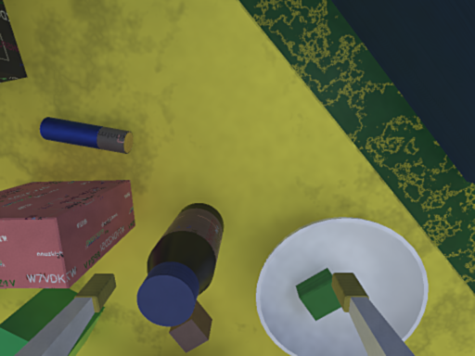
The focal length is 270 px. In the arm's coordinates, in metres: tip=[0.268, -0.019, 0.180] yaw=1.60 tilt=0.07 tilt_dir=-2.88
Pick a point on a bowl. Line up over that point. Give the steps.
Bowl: pixel (340, 252)
Where the gripper would land: (234, 202)
Offset right in the image ≈ 0.090 m
Offset up in the image ≈ -0.044 m
Image right, in the arm's axes = (cos(yaw), sin(yaw)) = (cos(1.60), sin(1.60)) = (-0.029, 1.000)
Image up, in the arm's axes = (-sin(yaw), cos(yaw)) = (-1.000, -0.029)
Move = offset right · image right + offset up · image up = 0.090 · (-0.029, 1.000) + (-0.044) · (-1.000, -0.029) = (0.041, 0.091) m
Target = tip + move = (0.268, -0.019) + (0.041, 0.091) = (0.309, 0.072) m
Length of the move = √(0.041² + 0.091²) = 0.100 m
Lined up before the move (within 0.02 m)? 0.100 ≥ 0.02, so no
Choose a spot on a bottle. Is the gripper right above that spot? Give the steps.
Bottle: pixel (181, 265)
Where the gripper would land: (234, 202)
Offset right in the image ≈ -0.025 m
Offset up in the image ≈ -0.007 m
Image right, in the arm's axes = (cos(yaw), sin(yaw)) = (cos(1.60), sin(1.60)) = (-0.029, 1.000)
Image up, in the arm's axes = (-sin(yaw), cos(yaw)) = (-1.000, -0.029)
Move = offset right · image right + offset up · image up = -0.025 · (-0.029, 1.000) + (-0.007) · (-1.000, -0.029) = (0.008, -0.025) m
Target = tip + move = (0.268, -0.019) + (0.008, -0.025) = (0.276, -0.044) m
Length of the move = √(0.008² + (-0.025)²) = 0.026 m
Lined up (within 0.02 m)? 0.026 ≥ 0.02, so no
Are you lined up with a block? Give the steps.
Block: pixel (318, 295)
Where the gripper would land: (234, 202)
Offset right in the image ≈ 0.068 m
Offset up in the image ≈ -0.072 m
Image right, in the arm's axes = (cos(yaw), sin(yaw)) = (cos(1.60), sin(1.60)) = (-0.029, 1.000)
Image up, in the arm's axes = (-sin(yaw), cos(yaw)) = (-1.000, -0.029)
Move = offset right · image right + offset up · image up = 0.068 · (-0.029, 1.000) + (-0.072) · (-1.000, -0.029) = (0.070, 0.070) m
Target = tip + move = (0.268, -0.019) + (0.070, 0.070) = (0.338, 0.051) m
Length of the move = √(0.070² + 0.070²) = 0.099 m
Lined up (within 0.02 m)? 0.099 ≥ 0.02, so no
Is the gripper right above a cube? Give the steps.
Cube: pixel (193, 329)
Where the gripper would land: (234, 202)
Offset right in the image ≈ -0.036 m
Offset up in the image ≈ -0.105 m
Image right, in the arm's axes = (cos(yaw), sin(yaw)) = (cos(1.60), sin(1.60)) = (-0.029, 1.000)
Image up, in the arm's axes = (-sin(yaw), cos(yaw)) = (-1.000, -0.029)
Move = offset right · image right + offset up · image up = -0.036 · (-0.029, 1.000) + (-0.105) · (-1.000, -0.029) = (0.106, -0.033) m
Target = tip + move = (0.268, -0.019) + (0.106, -0.033) = (0.374, -0.052) m
Length of the move = √(0.106² + (-0.033)²) = 0.111 m
Lined up (within 0.02 m)? 0.111 ≥ 0.02, so no
